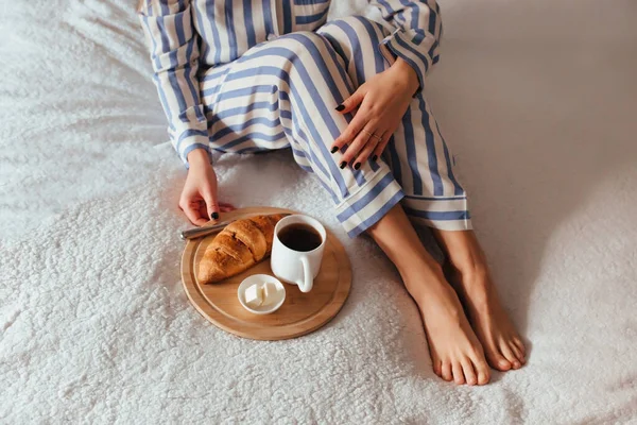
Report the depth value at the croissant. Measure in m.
Approximately 1.52 m
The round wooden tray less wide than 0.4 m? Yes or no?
Yes
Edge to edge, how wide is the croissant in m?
Approximately 0.07 m
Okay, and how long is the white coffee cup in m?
Approximately 0.11 m
